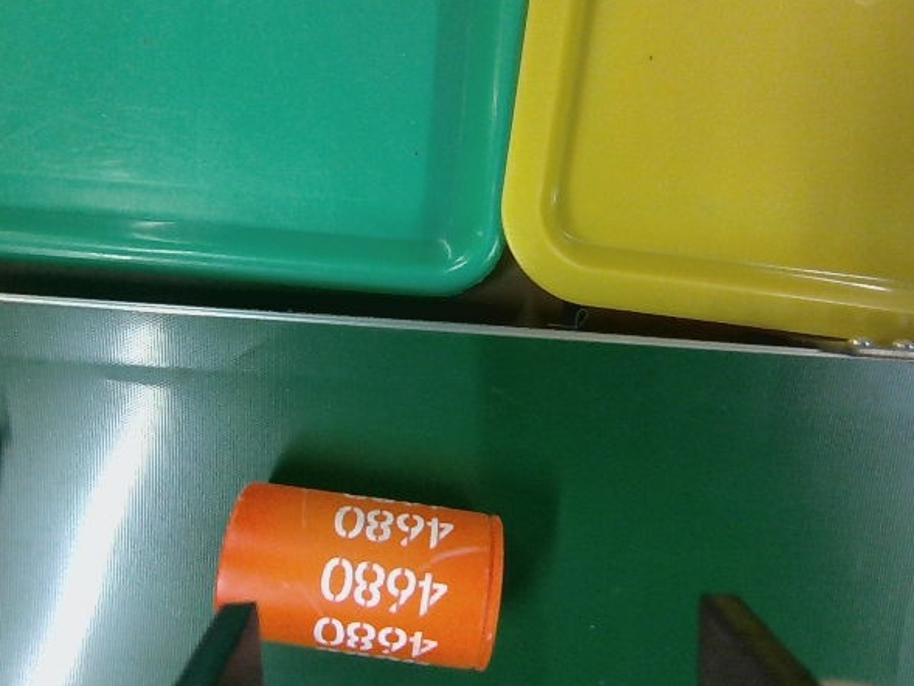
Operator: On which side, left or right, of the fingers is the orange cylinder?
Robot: Left
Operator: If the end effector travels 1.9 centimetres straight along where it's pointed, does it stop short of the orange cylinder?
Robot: Yep
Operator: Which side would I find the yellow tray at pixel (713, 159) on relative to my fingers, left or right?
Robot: Right
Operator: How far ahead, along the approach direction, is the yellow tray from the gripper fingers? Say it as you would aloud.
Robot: Fourteen centimetres
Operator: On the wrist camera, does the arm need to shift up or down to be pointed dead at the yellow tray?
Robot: Up
